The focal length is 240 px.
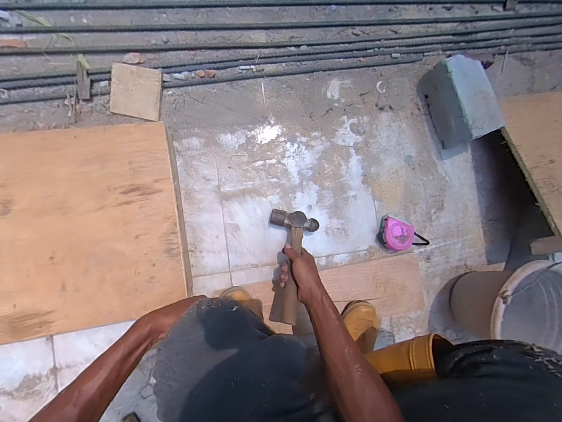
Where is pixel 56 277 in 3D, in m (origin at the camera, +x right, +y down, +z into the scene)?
(-0.446, 0.132, 0.483)

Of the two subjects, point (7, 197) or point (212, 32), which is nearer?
point (7, 197)

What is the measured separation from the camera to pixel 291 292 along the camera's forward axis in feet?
1.609

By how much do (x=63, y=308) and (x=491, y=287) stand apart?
995mm

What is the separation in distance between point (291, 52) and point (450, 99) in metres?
0.431

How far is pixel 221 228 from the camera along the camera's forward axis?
599 millimetres

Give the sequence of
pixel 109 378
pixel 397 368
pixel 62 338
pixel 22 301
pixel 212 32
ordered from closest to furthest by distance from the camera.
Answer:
pixel 109 378 → pixel 397 368 → pixel 22 301 → pixel 62 338 → pixel 212 32

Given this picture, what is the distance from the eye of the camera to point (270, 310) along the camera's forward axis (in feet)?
1.931

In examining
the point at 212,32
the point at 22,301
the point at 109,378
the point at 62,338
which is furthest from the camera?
the point at 212,32

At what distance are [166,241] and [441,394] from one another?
0.531 metres

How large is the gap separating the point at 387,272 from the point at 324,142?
38.3 cm

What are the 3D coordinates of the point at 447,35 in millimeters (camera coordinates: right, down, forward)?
(493, -517, 718)

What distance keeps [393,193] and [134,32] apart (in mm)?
773

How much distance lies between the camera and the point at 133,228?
0.506m

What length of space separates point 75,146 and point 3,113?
22.3 centimetres

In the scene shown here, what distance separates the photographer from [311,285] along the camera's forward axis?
465 mm

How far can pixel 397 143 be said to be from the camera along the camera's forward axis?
67.8cm

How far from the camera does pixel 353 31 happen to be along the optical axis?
2.203ft

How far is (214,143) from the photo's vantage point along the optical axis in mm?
607

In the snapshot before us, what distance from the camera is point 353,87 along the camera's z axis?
2.191ft

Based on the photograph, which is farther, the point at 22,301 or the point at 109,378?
the point at 22,301

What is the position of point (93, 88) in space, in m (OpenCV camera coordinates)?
(-0.437, -0.283, 0.564)

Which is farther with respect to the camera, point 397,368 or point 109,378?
point 397,368
